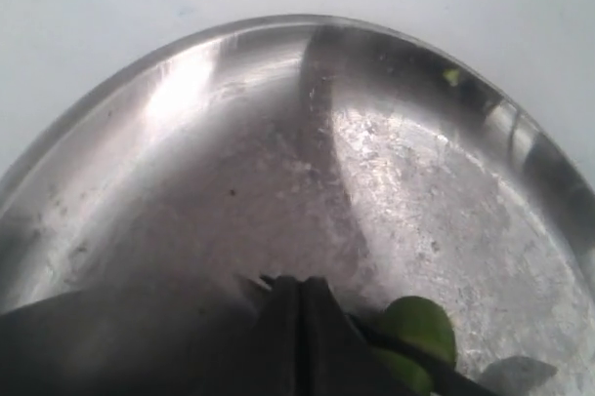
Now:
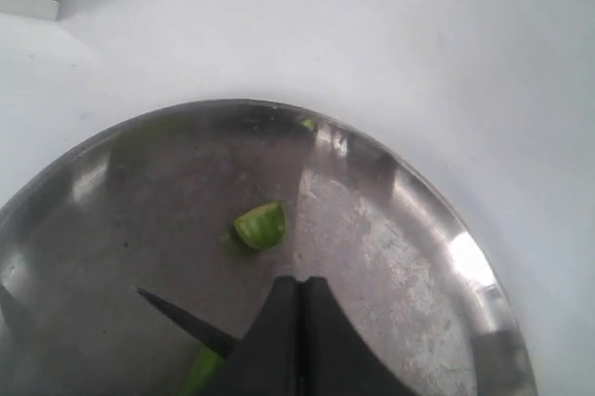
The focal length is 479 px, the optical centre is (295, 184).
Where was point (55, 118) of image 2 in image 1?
[147, 7]
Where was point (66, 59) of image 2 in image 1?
out of view
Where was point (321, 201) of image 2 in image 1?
[456, 178]
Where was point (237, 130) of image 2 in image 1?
[368, 69]
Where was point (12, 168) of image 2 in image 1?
[88, 59]
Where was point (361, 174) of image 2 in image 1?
[502, 151]
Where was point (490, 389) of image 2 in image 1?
out of view
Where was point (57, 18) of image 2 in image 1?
out of view
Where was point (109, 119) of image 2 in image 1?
[215, 24]
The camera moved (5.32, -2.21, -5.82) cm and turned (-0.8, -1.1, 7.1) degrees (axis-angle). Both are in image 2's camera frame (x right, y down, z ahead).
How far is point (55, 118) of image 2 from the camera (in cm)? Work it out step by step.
In image 1: (147, 7)
Lens distortion: small
Corrected for the turn = (147, 7) rotated by (0.8, 1.1, -7.1) degrees = (135, 20)
Disparity in y = 20 - 118 = -98 px
Pixels from centre = 20 - 184 = -164 px
Depth = (focal length · move down - pixels from centre · move ahead) / disparity = (479 · (-2.21) - (-164) · (-5.82)) / (-98) = (-1058.59 - 954.48) / (-98) = -2013.07 / (-98) = 20.5 cm
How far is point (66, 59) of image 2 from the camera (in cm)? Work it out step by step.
In image 1: out of view, so can't triangulate
Depth by eye ≈ 22.0 cm
